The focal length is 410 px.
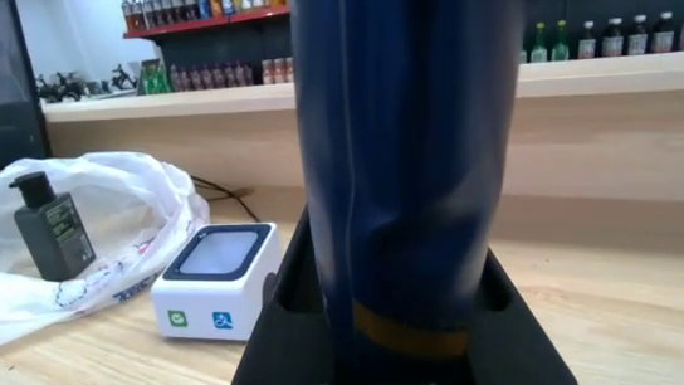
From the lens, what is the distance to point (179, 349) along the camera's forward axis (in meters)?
0.382

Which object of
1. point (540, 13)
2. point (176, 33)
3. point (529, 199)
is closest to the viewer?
point (529, 199)

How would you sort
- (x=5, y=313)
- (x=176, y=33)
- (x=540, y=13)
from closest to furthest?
(x=5, y=313)
(x=540, y=13)
(x=176, y=33)

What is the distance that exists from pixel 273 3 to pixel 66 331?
1.978m

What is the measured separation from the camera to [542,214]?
19.97 inches

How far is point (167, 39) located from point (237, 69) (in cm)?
58.0

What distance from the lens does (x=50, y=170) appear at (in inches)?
22.36

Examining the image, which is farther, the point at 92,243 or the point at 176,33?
the point at 176,33

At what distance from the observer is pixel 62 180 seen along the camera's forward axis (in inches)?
22.61

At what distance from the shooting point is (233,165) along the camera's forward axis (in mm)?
777

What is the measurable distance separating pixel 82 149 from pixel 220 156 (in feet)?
1.187

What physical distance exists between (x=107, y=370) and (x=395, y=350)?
1.326 ft

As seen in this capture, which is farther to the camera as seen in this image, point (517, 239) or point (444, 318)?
point (517, 239)

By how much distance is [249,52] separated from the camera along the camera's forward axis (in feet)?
7.720

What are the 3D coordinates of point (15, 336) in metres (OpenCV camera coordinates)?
(-0.320, 0.142, 0.406)

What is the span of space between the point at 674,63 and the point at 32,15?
16.669 ft

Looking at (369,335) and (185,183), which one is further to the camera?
(185,183)

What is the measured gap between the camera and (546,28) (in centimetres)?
169.3

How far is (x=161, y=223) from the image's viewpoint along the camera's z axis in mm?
628

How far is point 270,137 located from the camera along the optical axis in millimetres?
719

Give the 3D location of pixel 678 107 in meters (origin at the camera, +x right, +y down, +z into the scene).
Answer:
(0.374, -0.094, 0.448)

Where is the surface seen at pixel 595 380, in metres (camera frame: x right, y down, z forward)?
(0.183, 0.136, 0.286)

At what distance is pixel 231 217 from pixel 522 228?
1.380 feet
